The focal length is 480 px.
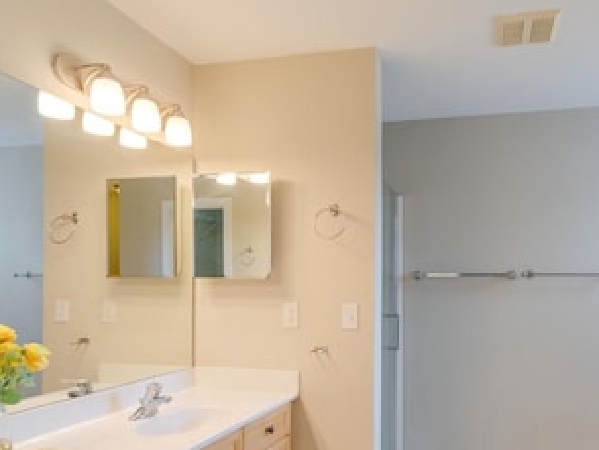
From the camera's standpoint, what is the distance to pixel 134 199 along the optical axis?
2.38 m

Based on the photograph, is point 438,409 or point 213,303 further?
point 438,409

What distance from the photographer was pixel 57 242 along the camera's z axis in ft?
6.58

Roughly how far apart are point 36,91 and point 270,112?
0.97m

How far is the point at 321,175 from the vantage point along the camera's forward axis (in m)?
2.41

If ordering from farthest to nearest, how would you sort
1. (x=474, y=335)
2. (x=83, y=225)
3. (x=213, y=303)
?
(x=474, y=335) → (x=213, y=303) → (x=83, y=225)

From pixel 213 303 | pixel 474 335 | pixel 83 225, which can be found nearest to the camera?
pixel 83 225

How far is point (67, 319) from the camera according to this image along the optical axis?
6.53 ft

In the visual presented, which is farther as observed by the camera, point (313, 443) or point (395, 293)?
point (395, 293)

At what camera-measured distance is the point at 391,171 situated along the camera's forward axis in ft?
11.0

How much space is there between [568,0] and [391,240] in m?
1.64

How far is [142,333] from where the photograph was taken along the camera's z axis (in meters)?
2.30

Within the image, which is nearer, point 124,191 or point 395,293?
point 124,191

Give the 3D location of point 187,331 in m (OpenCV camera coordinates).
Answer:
(-0.53, 0.56, 2.49)

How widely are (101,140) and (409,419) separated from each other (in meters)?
2.44

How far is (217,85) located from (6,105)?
1.01 metres

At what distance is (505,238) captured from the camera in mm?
2993

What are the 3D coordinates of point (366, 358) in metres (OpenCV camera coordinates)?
(0.34, 0.66, 2.22)

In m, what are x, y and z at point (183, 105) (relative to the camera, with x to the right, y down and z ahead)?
(-0.53, -0.57, 2.66)

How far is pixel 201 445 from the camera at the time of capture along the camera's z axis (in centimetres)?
159

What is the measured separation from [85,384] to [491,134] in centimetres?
271

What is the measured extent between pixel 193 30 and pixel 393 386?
231cm

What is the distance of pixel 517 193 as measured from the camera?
9.86 feet
